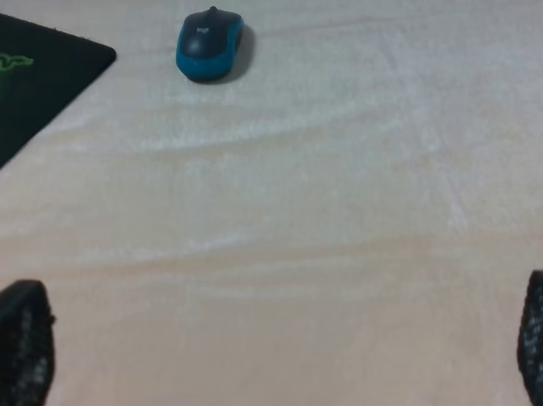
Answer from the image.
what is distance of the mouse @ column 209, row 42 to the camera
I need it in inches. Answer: Approx. 22 inches.
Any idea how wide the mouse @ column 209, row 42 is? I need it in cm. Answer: Approx. 5 centimeters.
